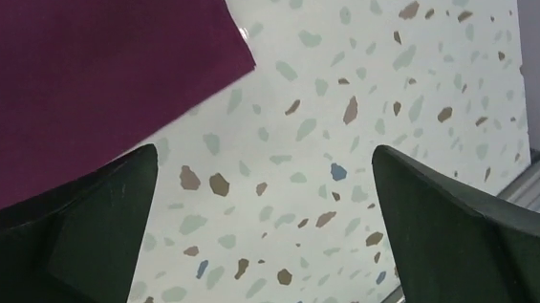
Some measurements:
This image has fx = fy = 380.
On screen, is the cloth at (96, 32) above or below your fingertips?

Above

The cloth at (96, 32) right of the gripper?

No

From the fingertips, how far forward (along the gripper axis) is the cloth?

74 mm

